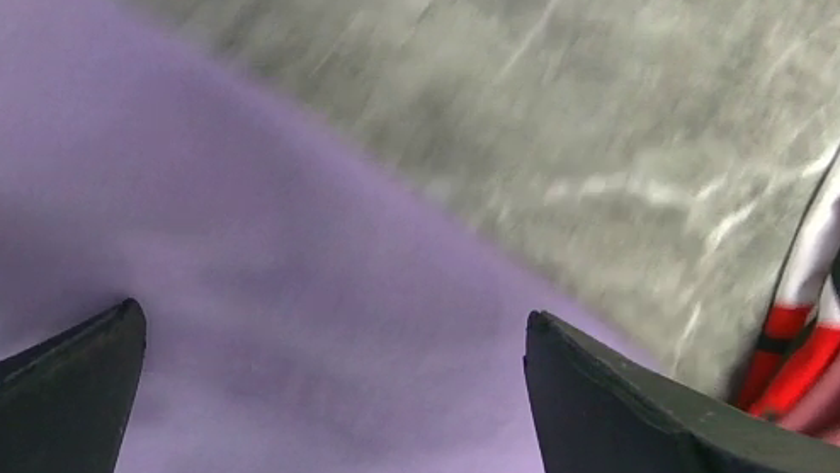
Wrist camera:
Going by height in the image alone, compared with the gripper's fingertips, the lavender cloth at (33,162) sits higher.
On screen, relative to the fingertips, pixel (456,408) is lower.
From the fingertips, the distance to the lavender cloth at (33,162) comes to 3 inches.
